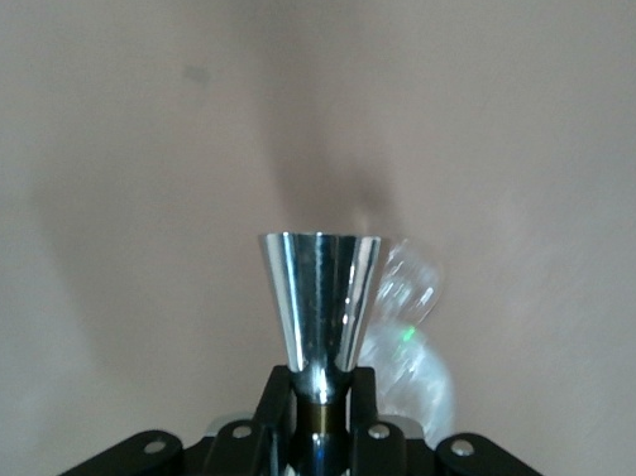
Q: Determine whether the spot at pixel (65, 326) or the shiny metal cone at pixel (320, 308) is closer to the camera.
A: shiny metal cone at pixel (320, 308)
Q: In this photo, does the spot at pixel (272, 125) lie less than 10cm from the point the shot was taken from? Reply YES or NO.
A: NO
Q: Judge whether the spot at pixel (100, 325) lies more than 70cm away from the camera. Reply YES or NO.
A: NO
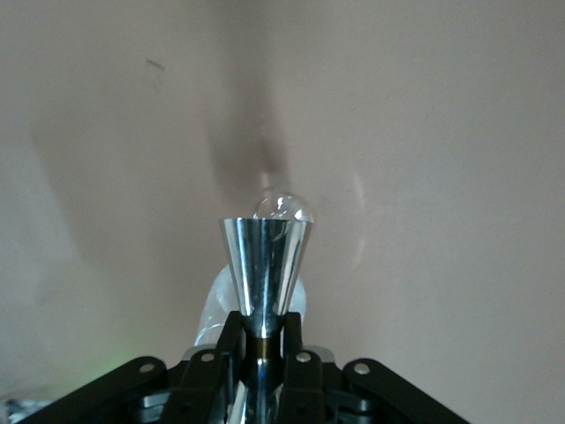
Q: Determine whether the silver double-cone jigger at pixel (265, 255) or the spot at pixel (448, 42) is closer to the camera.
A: silver double-cone jigger at pixel (265, 255)
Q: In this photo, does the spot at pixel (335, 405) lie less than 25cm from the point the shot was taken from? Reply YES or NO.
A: YES
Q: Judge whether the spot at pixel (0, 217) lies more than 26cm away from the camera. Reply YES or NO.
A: YES
